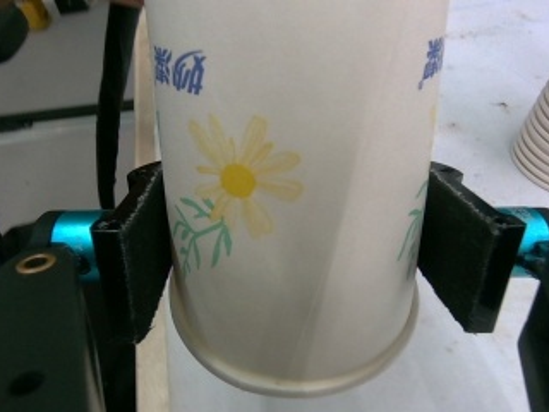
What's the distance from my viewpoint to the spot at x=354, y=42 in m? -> 0.062 m
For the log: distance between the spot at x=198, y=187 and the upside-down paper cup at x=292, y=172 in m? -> 0.021 m
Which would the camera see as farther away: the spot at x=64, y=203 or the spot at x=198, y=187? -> the spot at x=64, y=203
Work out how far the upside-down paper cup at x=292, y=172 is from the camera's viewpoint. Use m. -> 0.070 m
